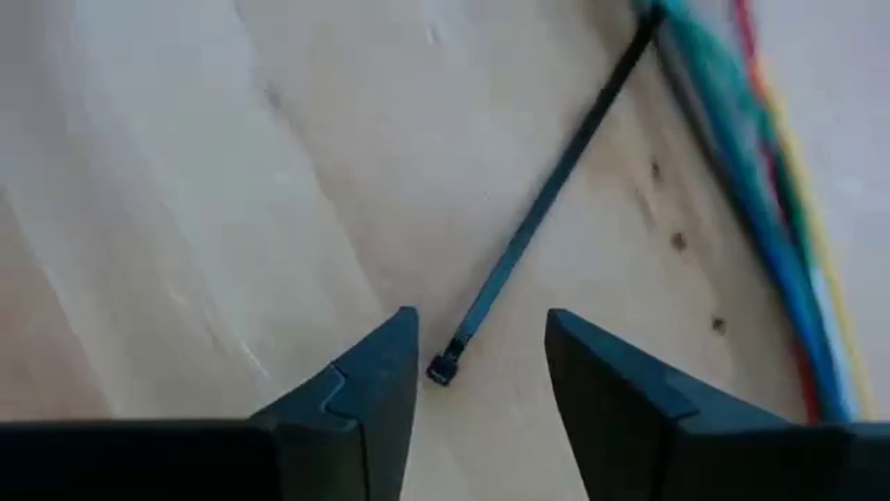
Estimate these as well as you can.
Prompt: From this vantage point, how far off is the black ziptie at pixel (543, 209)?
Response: 0.130 metres.

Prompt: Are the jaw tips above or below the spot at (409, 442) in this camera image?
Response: In the camera image, the jaw tips are above the spot at (409, 442).

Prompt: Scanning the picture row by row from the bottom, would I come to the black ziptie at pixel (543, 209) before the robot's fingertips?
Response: No.

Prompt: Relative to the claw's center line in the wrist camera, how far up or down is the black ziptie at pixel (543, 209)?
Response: Approximately 0.021 metres up.

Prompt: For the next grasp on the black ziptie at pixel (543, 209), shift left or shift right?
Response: My answer: right.

